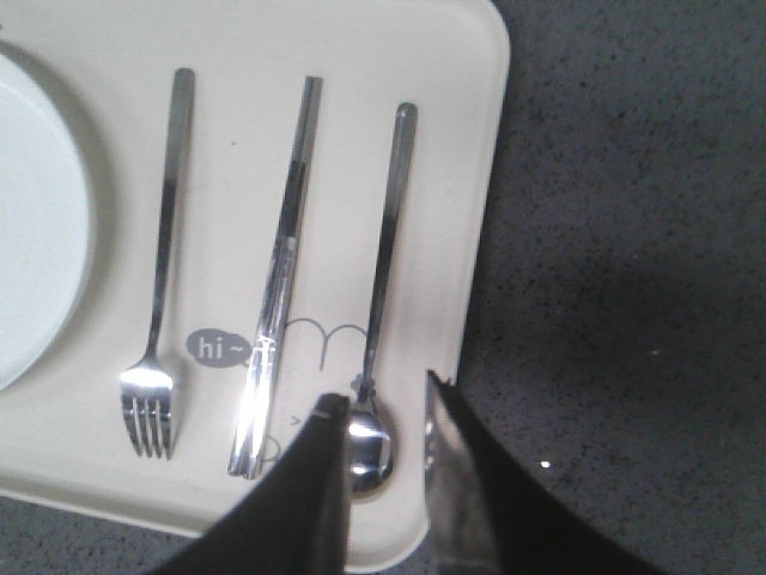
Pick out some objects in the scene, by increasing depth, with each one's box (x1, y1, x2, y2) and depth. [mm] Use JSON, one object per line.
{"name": "metal spoon", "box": [348, 103, 418, 496], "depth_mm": 270}
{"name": "metal fork", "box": [120, 68, 195, 459], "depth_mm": 273}
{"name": "white plate", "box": [0, 55, 90, 388], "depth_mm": 287}
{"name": "white tray", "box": [0, 0, 509, 573], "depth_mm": 290}

